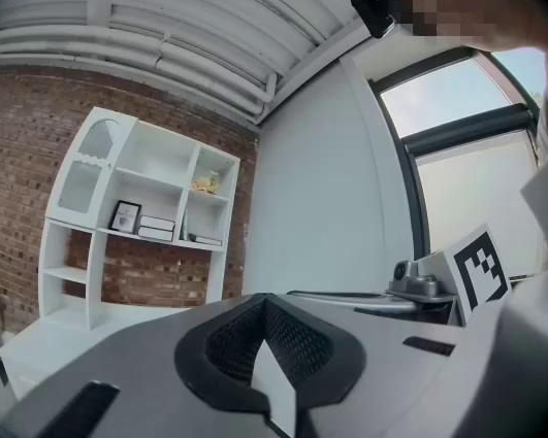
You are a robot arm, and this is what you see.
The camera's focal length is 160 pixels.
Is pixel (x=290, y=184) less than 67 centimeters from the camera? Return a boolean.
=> False
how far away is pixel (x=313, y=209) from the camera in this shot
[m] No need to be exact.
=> 0.87
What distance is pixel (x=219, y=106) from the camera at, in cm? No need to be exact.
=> 125
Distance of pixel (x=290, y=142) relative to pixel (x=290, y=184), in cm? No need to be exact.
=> 38
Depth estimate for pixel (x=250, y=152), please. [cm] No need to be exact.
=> 148
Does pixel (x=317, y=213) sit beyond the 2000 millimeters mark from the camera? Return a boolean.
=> False
